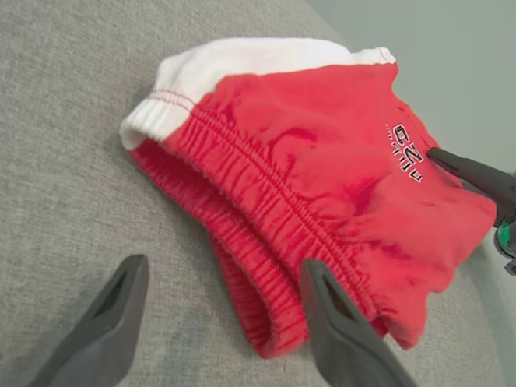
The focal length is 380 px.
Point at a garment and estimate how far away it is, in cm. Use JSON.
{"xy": [272, 135], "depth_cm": 12.7}
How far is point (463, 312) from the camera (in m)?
0.273
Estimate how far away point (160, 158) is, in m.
0.127
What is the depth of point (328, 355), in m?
0.088
